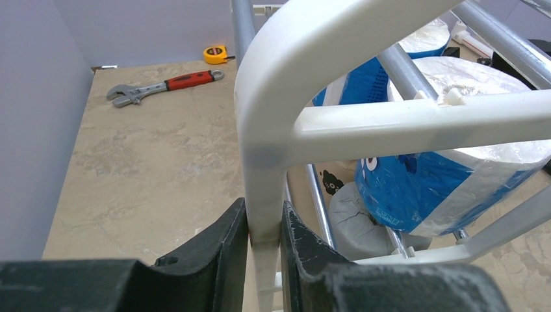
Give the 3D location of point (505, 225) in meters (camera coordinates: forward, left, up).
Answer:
(0.203, -0.166, -0.050)

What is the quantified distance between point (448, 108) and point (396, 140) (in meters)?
0.019

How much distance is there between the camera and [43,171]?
0.459 m

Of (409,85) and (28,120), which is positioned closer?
(409,85)

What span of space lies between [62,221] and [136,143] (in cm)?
17.4

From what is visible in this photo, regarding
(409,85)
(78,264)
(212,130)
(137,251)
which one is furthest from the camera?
(212,130)

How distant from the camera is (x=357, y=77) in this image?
256 millimetres

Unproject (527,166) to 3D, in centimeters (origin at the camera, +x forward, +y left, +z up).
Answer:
(15.5, -13.9, -0.5)

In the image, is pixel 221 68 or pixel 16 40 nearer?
pixel 16 40

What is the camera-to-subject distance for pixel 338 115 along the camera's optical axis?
8.1 centimetres

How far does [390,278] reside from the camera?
1.26 inches

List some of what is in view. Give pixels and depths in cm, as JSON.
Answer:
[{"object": "shelf", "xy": [390, 121], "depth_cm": 8.2}]

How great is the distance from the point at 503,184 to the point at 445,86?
0.258 ft

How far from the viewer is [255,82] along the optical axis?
0.231 ft

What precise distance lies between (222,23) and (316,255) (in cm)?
71.0

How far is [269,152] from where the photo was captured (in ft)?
0.270

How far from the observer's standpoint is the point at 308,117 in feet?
0.260

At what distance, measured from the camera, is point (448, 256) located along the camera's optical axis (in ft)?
0.733
